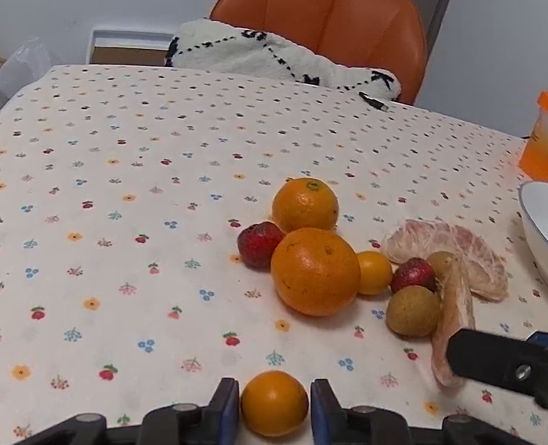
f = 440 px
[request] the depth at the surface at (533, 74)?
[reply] 117.4 centimetres.
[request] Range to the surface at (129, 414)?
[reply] 14.7 centimetres.
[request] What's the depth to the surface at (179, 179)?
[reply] 28.7 centimetres.
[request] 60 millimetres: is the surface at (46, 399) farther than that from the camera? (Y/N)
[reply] Y.
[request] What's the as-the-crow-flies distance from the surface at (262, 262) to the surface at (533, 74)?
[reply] 135.9 centimetres.
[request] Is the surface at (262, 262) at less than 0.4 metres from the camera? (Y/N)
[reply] Y.
